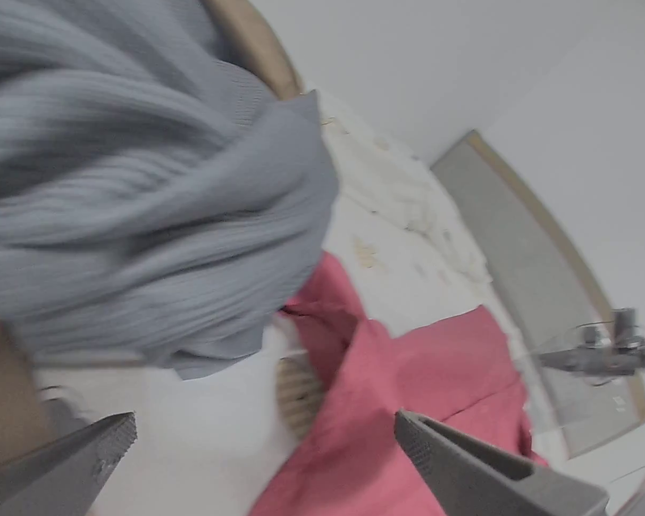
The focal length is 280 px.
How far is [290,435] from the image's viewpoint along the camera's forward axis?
6.04 inches

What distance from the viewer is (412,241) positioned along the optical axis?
2.078 ft

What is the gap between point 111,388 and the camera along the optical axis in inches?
3.91

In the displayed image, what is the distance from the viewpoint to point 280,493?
0.118 m

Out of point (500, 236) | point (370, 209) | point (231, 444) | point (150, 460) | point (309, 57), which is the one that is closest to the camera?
point (150, 460)

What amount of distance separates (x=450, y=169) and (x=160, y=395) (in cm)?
157.0

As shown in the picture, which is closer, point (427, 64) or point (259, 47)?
point (259, 47)

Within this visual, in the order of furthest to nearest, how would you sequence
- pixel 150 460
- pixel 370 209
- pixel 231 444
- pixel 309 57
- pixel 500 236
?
pixel 500 236 > pixel 309 57 > pixel 370 209 > pixel 231 444 > pixel 150 460

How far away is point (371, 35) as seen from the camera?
29.71 inches

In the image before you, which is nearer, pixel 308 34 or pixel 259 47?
pixel 259 47

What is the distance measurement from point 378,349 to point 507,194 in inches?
53.29

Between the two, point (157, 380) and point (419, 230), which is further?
point (419, 230)

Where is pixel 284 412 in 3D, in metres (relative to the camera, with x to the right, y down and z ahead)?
(-0.022, 0.099, 0.161)

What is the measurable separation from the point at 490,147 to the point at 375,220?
115.5 centimetres

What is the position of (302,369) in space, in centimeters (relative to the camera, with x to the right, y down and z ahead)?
(-1.3, 8.2, 19.3)

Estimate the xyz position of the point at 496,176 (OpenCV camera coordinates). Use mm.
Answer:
(838, -389, 1225)

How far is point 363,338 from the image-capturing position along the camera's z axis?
0.155 metres

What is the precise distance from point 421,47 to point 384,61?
0.166m

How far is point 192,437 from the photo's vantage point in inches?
4.46

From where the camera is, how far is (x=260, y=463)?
0.128 m

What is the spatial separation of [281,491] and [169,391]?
0.084 metres

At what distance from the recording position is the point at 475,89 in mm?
1117

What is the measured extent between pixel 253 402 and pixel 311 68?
35.92 inches
